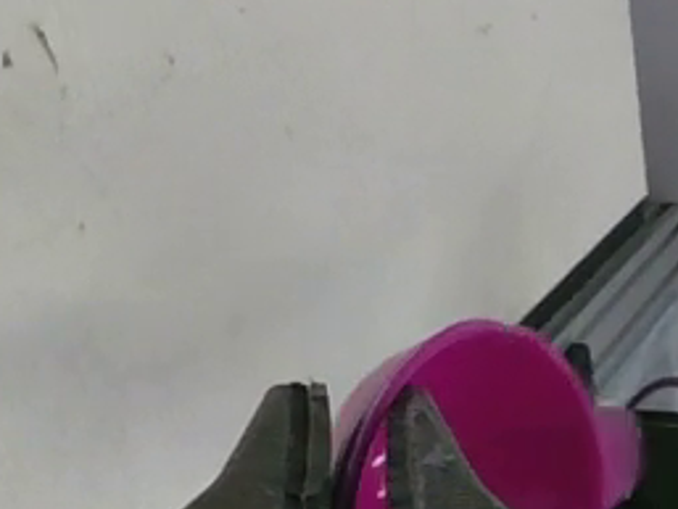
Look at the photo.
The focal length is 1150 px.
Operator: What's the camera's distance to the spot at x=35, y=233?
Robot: Somewhere near 36.5 centimeters.
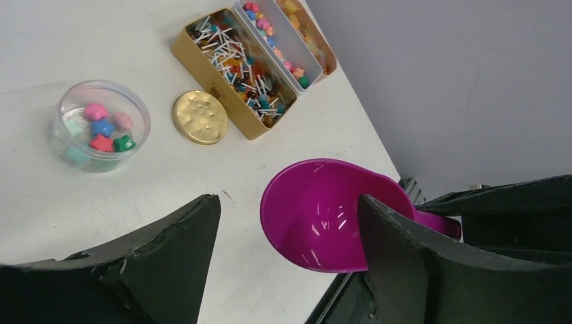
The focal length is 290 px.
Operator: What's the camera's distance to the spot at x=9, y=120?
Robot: Somewhere near 28.3 centimeters.
